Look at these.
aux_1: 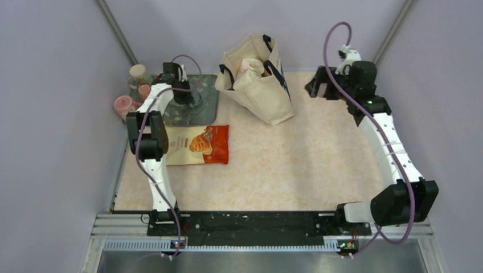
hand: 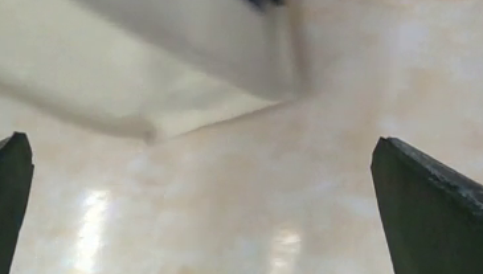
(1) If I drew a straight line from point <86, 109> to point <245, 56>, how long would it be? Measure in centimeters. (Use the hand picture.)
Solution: 12.3
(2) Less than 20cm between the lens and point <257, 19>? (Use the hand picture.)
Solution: no
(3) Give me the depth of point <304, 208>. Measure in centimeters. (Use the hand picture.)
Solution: 41.8
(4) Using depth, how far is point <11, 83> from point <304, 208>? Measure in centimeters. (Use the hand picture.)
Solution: 21.8
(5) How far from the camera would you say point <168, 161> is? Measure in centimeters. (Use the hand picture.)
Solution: 45.0
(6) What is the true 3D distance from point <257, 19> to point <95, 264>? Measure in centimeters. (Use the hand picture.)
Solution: 22.9
